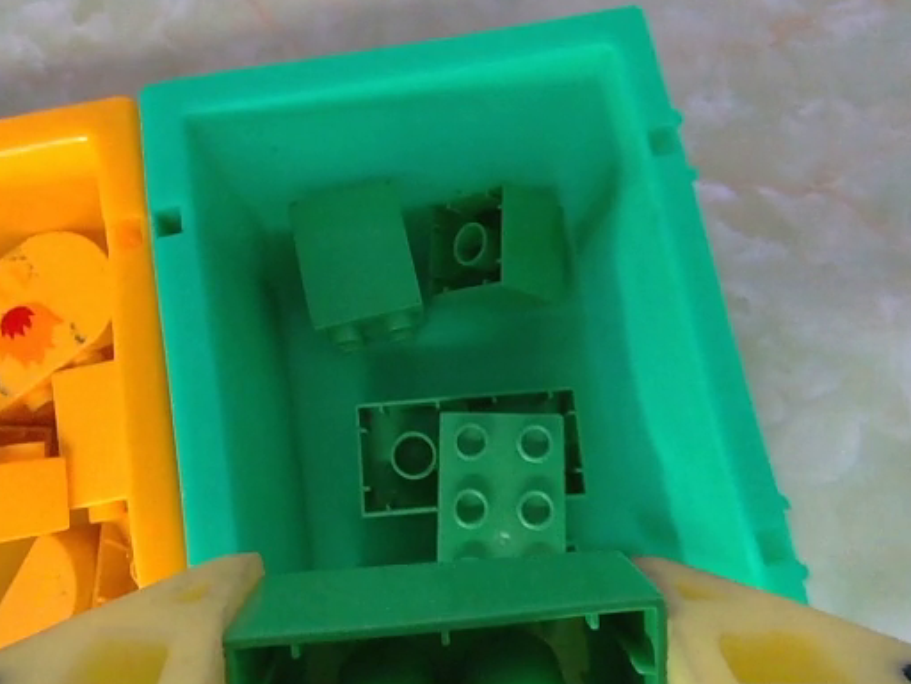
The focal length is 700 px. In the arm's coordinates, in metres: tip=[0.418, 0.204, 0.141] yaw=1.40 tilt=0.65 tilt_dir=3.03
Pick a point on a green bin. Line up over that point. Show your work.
Green bin: at (216, 358)
Going straight down, the gripper lands at: (446, 595)
Error right in the picture ≈ -0.051 m
Error up in the picture ≈ 0.041 m
Picture right, in the arm's axes = (cos(yaw), sin(yaw)) = (cos(1.40), sin(1.40)) = (0.170, 0.985)
Picture up, in the arm's axes = (-sin(yaw), cos(yaw)) = (-0.985, 0.170)
Move = error right × picture right + error up × picture up = -0.051 × (0.170, 0.985) + 0.041 × (-0.985, 0.170) = (-0.049, -0.043) m
New position = tip + move = (0.418, 0.204) + (-0.049, -0.043) = (0.369, 0.161) m
Distance to move = √((-0.049)² + (-0.043)²) = 0.065 m
Lined up already (within 0.02 m)? 0.065 ≥ 0.02, so no
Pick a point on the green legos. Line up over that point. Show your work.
Green legos: at (475, 465)
Going straight down, the gripper lands at: (446, 595)
Error right in the picture ≈ 0.004 m
Error up in the picture ≈ 0.018 m
Picture right, in the arm's axes = (cos(yaw), sin(yaw)) = (cos(1.40), sin(1.40)) = (0.170, 0.985)
Picture up, in the arm's axes = (-sin(yaw), cos(yaw)) = (-0.985, 0.170)
Move = error right × picture right + error up × picture up = 0.004 × (0.170, 0.985) + 0.018 × (-0.985, 0.170) = (-0.017, 0.007) m
New position = tip + move = (0.418, 0.204) + (-0.017, 0.007) = (0.401, 0.211) m
Distance to move = √((-0.017)² + 0.007²) = 0.018 m
Lined up already (within 0.02 m)? 0.018 < 0.02, so yes
